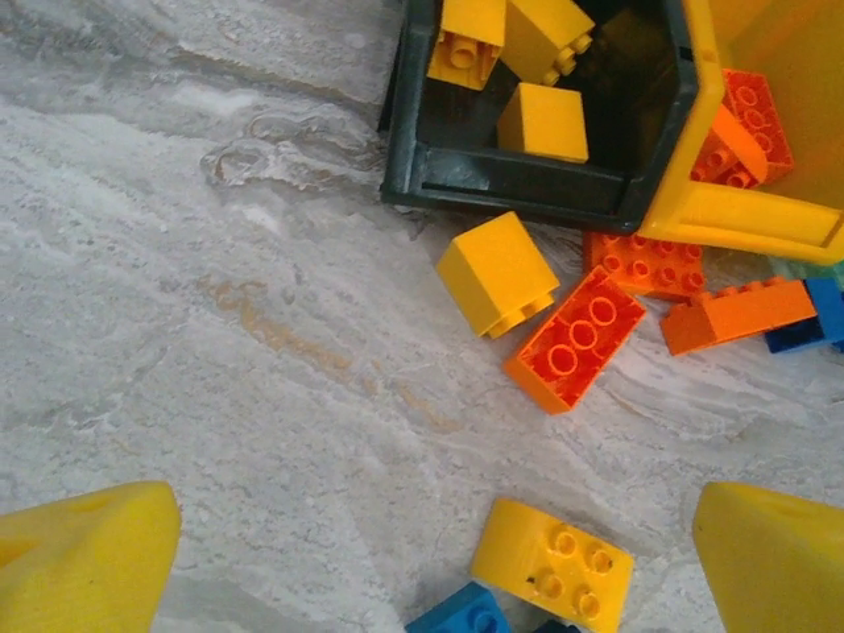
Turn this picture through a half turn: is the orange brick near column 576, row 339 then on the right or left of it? Left
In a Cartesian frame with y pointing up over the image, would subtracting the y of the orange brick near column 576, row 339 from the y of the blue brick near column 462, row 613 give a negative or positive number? Negative
